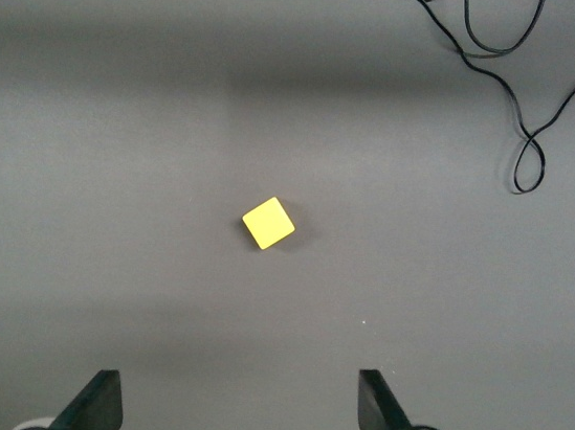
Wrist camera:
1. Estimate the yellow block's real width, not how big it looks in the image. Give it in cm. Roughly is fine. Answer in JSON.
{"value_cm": 5}
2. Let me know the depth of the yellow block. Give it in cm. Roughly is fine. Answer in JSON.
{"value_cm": 51}
